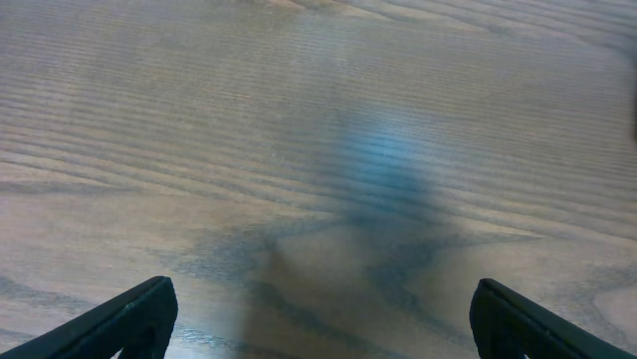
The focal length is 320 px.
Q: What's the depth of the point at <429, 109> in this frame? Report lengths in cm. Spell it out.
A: twenty-four centimetres
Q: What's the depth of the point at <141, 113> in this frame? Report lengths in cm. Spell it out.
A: twenty-two centimetres
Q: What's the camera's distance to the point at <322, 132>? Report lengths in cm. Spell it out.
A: twenty-two centimetres
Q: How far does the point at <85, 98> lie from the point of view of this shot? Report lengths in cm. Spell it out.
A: twenty-two centimetres
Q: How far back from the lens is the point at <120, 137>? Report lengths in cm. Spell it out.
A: twenty-one centimetres
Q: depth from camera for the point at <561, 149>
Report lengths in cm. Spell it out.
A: twenty-three centimetres
